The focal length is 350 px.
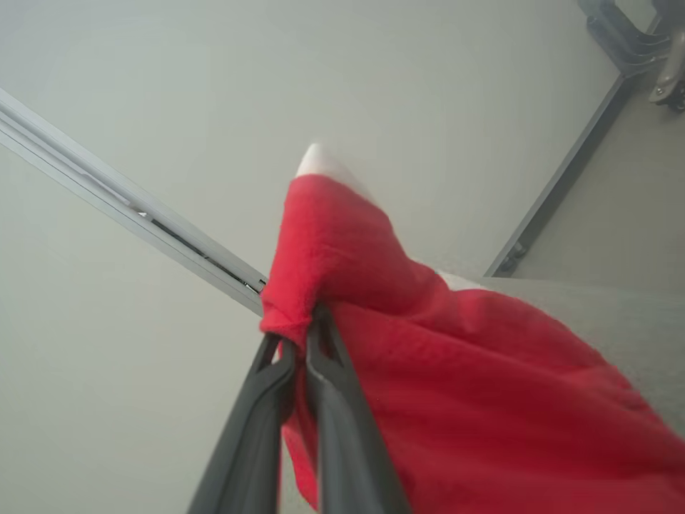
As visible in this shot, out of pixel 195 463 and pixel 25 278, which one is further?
pixel 195 463

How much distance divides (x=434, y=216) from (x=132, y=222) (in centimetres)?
61.5

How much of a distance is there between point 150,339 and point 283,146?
0.456 m

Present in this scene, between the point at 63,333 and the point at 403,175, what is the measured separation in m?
0.737

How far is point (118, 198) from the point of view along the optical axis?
0.615 metres

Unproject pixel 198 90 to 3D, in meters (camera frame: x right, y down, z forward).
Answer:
(-0.272, -0.314, 0.656)

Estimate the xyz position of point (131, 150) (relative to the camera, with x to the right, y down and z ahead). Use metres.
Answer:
(-0.387, -0.198, 0.619)

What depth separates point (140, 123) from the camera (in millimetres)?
623

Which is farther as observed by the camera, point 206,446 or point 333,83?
point 333,83

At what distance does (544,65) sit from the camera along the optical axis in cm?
88.3

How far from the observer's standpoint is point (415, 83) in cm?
78.7

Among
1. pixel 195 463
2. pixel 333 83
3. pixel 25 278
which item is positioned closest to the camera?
pixel 25 278

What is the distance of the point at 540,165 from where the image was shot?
0.883m

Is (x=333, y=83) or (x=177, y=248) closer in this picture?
(x=177, y=248)

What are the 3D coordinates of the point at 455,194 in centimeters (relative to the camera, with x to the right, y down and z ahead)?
(24.3, -13.5, 81.8)

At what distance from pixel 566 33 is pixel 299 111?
2.202 ft

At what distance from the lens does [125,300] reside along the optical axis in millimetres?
612

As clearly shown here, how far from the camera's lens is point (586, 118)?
36.38 inches

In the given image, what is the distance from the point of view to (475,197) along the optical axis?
833 millimetres

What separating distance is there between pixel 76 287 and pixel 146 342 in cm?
16.1

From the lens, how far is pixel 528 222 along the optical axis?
875 mm

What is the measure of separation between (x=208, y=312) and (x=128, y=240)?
0.201 m

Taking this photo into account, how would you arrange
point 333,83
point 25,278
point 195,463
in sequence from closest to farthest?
point 25,278
point 195,463
point 333,83
